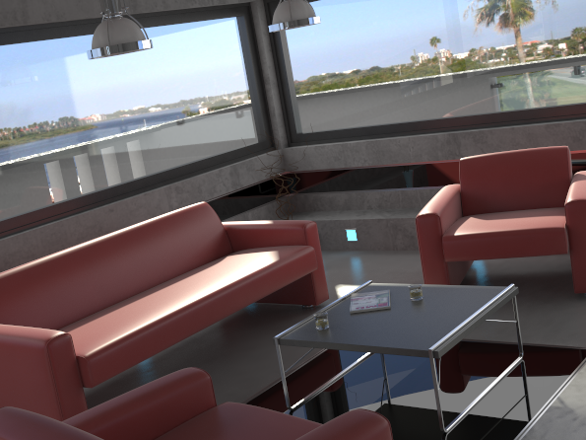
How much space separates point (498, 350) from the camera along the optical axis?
521 cm

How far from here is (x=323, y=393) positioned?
500 centimetres

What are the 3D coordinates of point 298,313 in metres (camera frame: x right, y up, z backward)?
(0.04, -0.70, -6.58)

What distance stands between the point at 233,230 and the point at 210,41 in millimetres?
2322

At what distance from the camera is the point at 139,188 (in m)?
7.44

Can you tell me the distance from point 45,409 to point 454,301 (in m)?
2.31

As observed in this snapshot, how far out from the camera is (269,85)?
8.81 metres

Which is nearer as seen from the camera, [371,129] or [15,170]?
[15,170]

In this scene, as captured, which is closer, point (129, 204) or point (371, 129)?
point (129, 204)

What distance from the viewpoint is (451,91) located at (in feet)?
25.9

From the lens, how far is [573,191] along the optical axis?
234 inches

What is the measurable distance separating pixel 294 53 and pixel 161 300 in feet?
13.0

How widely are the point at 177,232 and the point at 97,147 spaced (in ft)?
3.98

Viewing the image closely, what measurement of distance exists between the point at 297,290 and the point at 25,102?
8.30ft

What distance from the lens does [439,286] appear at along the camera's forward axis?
519 centimetres

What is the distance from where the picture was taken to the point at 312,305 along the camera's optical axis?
21.6 ft

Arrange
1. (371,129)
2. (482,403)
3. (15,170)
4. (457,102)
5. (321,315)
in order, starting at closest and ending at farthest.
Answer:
(482,403), (321,315), (15,170), (457,102), (371,129)

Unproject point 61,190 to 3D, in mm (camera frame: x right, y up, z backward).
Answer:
(-1836, 230, -6836)

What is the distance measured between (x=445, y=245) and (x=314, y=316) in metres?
1.59

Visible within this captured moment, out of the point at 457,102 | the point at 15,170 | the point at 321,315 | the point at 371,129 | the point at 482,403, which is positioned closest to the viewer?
the point at 482,403

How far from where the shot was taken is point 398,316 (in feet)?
15.7

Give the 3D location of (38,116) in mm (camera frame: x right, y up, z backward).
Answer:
(-1972, 799, -6677)

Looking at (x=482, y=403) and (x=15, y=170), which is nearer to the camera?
(x=482, y=403)
